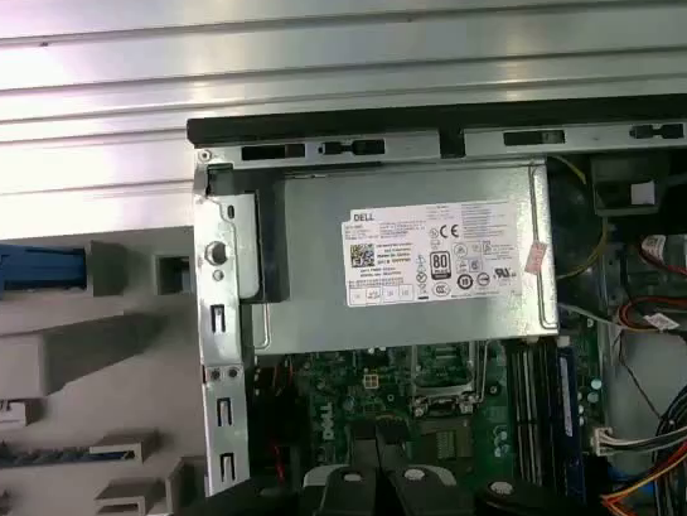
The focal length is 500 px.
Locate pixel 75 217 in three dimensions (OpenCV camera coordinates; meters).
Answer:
(-0.203, -0.031, 0.375)

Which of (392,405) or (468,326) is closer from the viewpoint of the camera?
(468,326)

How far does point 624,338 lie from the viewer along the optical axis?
0.370 m

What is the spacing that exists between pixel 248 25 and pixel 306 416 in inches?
11.70

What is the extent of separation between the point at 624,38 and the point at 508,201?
10.61 inches

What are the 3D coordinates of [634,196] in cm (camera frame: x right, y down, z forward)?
(13.5, -2.9, 23.0)

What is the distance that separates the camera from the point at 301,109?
15.05 inches

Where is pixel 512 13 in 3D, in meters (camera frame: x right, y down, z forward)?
(0.133, -0.193, 0.388)

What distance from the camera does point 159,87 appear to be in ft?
1.246

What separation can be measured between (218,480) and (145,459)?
17.9cm

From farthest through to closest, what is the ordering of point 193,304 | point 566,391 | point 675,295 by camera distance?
point 193,304, point 566,391, point 675,295

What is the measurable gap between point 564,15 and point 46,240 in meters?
0.435

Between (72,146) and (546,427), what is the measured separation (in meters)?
0.407

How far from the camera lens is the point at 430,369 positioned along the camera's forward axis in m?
0.358

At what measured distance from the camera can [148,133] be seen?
0.378 meters

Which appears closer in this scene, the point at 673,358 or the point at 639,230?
the point at 639,230

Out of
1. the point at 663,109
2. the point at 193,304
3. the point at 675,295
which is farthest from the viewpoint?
the point at 193,304

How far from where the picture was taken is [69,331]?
257 mm

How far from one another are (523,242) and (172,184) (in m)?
0.266

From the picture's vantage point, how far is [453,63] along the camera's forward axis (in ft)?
1.266

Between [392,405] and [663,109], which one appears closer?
[663,109]

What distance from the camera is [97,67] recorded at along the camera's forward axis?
37.9 centimetres

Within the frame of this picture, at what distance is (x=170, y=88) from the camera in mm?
380
